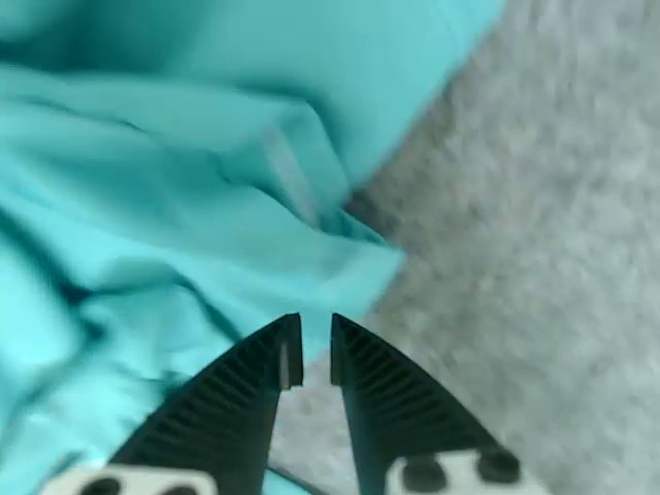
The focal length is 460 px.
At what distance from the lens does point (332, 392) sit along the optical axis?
18.6 cm

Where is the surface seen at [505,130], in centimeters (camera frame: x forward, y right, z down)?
(14.6, 5.6, -3.7)

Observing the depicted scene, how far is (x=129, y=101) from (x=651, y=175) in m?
0.17

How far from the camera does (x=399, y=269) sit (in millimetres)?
166

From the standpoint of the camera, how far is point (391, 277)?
16.5cm

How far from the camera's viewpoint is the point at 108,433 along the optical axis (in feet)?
0.63

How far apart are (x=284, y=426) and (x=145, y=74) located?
0.14 metres

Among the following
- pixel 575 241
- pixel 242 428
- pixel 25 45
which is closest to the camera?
pixel 242 428

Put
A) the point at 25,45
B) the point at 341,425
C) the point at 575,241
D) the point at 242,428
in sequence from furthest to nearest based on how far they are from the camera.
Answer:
the point at 341,425, the point at 575,241, the point at 25,45, the point at 242,428

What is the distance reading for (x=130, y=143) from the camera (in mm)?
142

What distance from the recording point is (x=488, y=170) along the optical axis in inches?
5.96

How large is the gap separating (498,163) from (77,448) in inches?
7.85

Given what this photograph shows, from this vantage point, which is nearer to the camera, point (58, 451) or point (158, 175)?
point (158, 175)

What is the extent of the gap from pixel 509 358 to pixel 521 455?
5.5 cm

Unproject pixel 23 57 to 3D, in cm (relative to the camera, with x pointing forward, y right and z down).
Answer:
(13.2, -8.7, -5.4)

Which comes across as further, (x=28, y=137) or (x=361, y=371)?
(x=28, y=137)

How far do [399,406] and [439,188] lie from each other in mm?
81

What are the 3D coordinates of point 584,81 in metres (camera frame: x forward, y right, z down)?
(0.141, 0.077, -0.050)

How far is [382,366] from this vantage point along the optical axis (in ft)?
0.36

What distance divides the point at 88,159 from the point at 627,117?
16.4 centimetres

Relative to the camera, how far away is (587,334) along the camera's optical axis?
0.587 feet

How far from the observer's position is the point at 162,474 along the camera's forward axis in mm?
74

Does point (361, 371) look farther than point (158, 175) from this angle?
No
